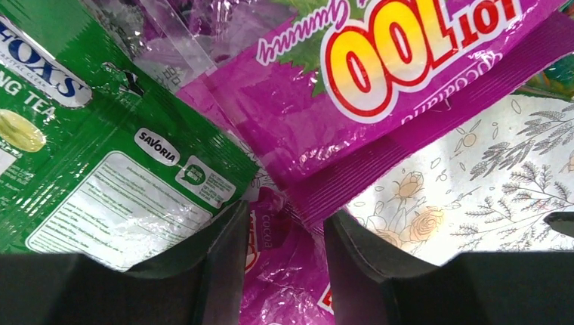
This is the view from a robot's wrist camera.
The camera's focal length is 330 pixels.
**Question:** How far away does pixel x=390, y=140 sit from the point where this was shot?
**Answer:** 11.1 cm

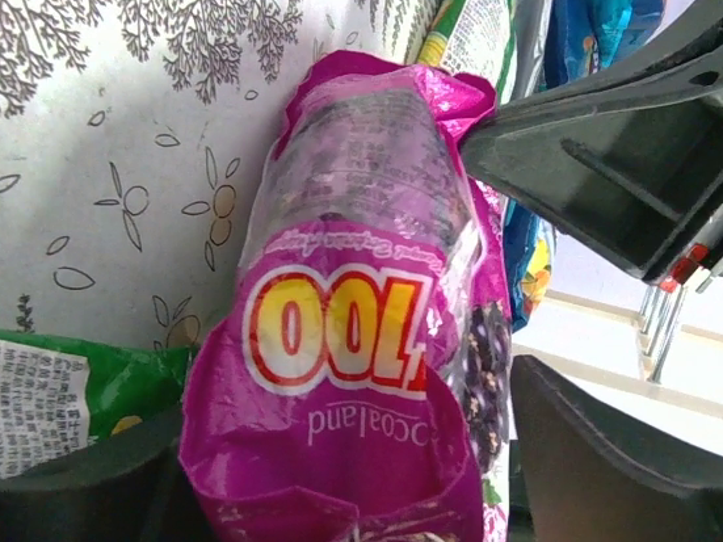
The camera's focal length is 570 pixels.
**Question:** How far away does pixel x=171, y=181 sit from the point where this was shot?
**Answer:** 13.1 cm

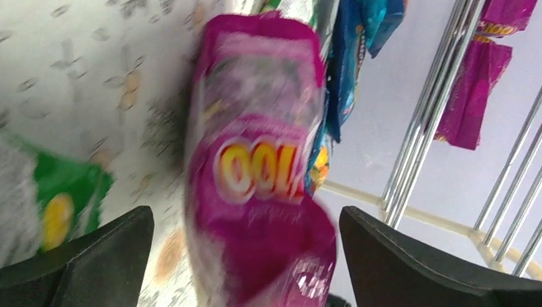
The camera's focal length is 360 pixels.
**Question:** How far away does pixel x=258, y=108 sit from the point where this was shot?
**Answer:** 14.1 cm

